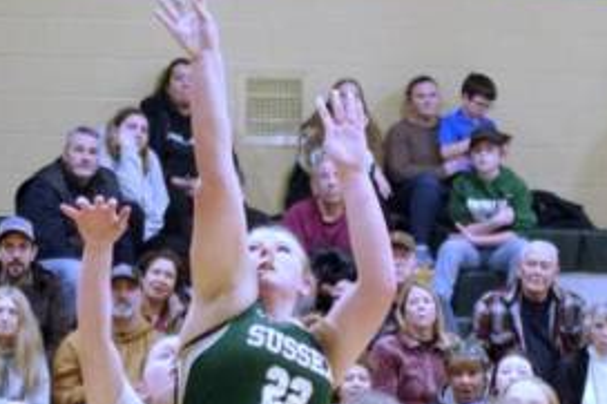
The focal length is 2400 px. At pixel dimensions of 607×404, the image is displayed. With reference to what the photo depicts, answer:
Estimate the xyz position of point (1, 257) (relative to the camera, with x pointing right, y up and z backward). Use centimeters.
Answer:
(-156, -29, -1238)

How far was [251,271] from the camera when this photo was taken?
579 centimetres

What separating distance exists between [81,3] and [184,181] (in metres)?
1.74

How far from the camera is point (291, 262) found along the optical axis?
5995mm

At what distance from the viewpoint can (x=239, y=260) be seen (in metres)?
5.77

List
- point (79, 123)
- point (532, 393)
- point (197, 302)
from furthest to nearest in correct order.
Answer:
point (79, 123)
point (532, 393)
point (197, 302)

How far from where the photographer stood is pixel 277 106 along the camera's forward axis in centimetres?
1506

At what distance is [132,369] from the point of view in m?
11.5

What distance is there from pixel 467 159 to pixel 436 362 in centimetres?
255

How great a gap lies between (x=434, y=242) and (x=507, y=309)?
1.48 meters

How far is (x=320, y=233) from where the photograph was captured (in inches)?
530

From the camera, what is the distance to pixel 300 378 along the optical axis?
5788mm

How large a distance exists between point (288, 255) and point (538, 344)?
669 centimetres

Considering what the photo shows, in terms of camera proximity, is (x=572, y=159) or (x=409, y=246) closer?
(x=409, y=246)

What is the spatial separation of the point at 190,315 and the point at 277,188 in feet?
29.9

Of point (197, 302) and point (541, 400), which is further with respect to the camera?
point (541, 400)

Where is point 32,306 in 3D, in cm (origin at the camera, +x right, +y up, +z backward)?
(-140, -54, -1240)

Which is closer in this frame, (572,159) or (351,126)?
(351,126)

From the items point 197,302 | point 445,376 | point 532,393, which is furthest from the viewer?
point 445,376

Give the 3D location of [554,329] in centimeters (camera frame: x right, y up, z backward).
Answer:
(132, -67, -1263)

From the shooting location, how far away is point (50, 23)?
14879 mm

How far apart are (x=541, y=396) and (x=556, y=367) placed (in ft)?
14.0

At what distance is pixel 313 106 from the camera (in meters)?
14.9
